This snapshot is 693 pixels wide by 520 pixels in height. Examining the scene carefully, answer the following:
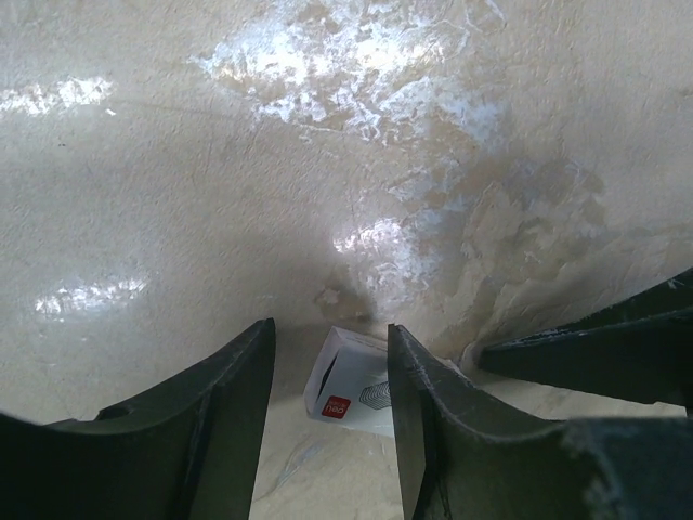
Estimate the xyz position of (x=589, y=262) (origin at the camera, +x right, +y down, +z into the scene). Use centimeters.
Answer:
(10.2, 0.0, 18.2)

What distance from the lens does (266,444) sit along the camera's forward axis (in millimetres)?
164

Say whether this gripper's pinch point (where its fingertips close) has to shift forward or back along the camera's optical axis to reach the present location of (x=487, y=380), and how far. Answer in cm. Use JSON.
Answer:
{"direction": "forward", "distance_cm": 3.7}

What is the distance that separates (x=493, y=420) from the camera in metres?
0.070

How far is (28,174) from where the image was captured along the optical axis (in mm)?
119

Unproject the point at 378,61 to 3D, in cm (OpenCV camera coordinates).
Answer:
(0.8, -6.5, 13.5)

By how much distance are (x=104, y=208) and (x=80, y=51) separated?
43 millimetres

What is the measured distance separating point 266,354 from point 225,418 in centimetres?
4.5

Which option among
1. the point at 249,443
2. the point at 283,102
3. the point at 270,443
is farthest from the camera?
the point at 270,443

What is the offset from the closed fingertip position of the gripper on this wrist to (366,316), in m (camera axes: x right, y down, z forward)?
(0.013, -0.004, 0.012)

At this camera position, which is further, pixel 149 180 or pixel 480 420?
pixel 149 180

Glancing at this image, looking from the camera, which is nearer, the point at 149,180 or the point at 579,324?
the point at 149,180

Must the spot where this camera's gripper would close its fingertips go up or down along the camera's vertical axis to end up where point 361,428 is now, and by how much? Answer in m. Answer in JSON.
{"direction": "down", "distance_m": 0.036}

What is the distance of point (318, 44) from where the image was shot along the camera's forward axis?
0.424 ft

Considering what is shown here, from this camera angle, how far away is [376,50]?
13.4 cm

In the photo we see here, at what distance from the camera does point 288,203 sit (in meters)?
0.140

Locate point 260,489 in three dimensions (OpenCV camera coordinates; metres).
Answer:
(-0.038, 0.091, 0.169)

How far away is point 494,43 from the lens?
0.472 feet

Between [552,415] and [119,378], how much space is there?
0.620 ft

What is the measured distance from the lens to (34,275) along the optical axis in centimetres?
12.6

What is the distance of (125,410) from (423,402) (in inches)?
2.16

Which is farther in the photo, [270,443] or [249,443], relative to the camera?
[270,443]

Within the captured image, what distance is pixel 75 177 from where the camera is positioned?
4.79 inches

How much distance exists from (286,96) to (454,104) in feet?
0.190

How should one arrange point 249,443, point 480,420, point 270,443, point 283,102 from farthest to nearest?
point 270,443, point 283,102, point 249,443, point 480,420

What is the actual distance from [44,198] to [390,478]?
16.9 centimetres

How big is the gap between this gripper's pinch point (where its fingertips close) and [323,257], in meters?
0.027
